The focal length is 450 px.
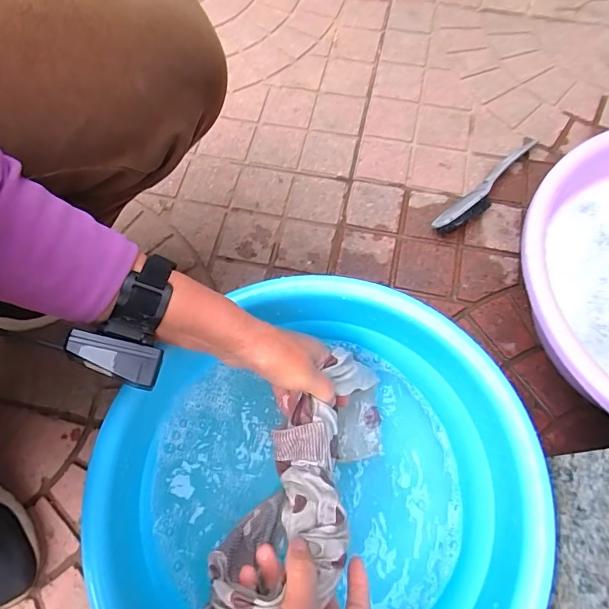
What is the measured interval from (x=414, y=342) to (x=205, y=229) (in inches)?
13.34

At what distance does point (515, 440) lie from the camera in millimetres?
375

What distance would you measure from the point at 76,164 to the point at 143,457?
0.887ft

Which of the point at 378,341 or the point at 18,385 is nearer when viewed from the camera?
the point at 378,341

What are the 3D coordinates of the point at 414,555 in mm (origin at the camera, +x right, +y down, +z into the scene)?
(105, 238, 421)

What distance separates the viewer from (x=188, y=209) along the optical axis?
2.097 ft

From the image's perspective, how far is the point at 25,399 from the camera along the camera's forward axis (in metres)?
0.537

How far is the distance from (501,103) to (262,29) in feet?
1.400

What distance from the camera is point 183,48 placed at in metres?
0.330

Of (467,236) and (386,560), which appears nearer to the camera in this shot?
(386,560)

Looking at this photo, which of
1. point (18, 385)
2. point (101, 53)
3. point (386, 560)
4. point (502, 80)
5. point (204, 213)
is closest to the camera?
point (101, 53)

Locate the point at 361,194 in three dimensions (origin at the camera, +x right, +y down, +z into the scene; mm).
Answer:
(81, -156, 633)

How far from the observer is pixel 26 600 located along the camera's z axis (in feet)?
1.479

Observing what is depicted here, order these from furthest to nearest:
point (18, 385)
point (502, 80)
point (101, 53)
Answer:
point (502, 80) > point (18, 385) > point (101, 53)

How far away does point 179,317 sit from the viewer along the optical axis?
0.346 metres

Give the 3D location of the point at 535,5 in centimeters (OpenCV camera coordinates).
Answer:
(40.9, -53.0, 78.9)

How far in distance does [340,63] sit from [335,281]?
492mm

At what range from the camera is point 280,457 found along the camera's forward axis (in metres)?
0.388

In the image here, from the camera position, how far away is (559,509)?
0.358 meters

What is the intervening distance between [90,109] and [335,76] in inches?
20.42

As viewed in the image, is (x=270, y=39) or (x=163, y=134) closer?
(x=163, y=134)

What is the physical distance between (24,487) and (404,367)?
1.441 ft

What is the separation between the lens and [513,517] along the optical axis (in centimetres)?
36.9
